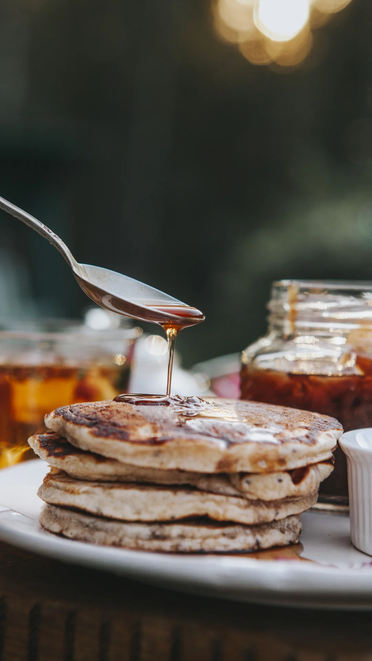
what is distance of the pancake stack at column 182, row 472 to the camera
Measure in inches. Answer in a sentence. The pancake stack at column 182, row 472 has a depth from the camera of 12.5 inches.
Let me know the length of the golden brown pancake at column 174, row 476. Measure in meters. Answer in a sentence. The span of the golden brown pancake at column 174, row 476 along its longest direction is 0.108 meters.
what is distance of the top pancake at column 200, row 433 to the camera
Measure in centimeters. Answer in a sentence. The range from the camera to the top pancake at column 200, row 433 is 31.2 centimeters.
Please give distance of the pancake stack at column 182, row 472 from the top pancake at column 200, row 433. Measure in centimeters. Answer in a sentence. Taking depth into account, the pancake stack at column 182, row 472 and the top pancake at column 200, row 433 are 1.7 centimeters apart.
